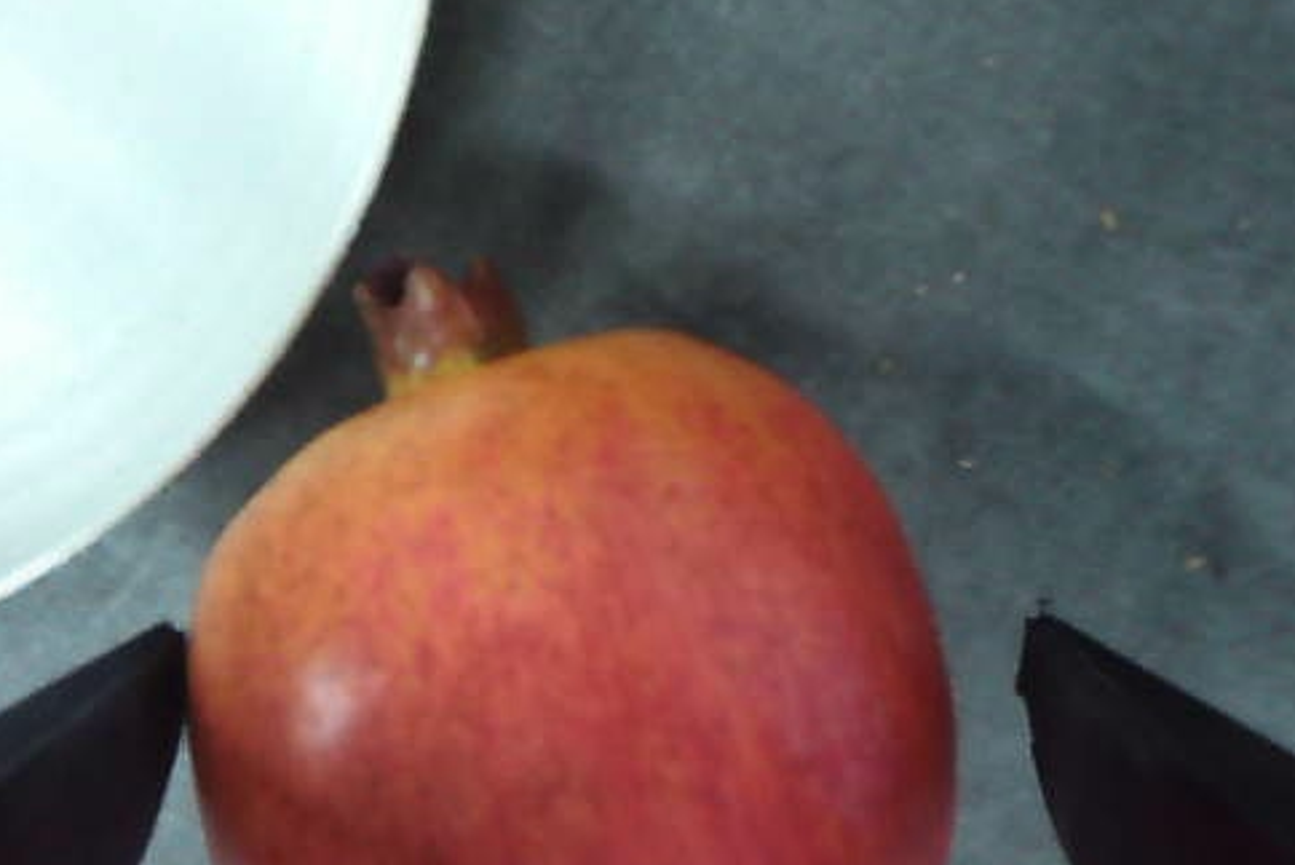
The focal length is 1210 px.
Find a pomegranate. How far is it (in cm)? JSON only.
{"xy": [571, 697], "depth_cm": 9.2}
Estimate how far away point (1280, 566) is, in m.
0.157
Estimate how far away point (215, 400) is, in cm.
14.3
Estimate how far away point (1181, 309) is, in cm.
15.4
